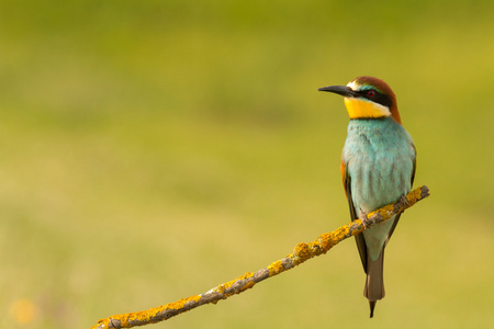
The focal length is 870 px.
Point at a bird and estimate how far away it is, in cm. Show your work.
Location: (373, 168)
Edges: (371, 78), (371, 317)
Size in pixels = 317 - 78 = 239 px
Real size: about 23.0 cm
Distance = focal length * real size / size in pixels = 870 * 23.0 / 239 = 83.7 cm
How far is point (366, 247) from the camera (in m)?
0.865
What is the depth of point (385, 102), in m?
0.806
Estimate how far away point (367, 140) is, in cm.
83.0
